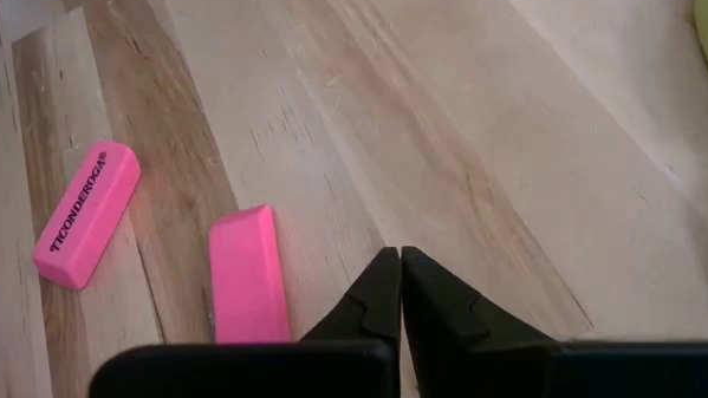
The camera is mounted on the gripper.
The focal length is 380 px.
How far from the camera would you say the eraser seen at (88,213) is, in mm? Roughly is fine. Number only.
153
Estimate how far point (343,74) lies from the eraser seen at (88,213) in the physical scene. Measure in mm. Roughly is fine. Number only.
115
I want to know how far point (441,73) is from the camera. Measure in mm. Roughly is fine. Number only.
153
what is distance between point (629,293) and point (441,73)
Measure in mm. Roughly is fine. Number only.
101
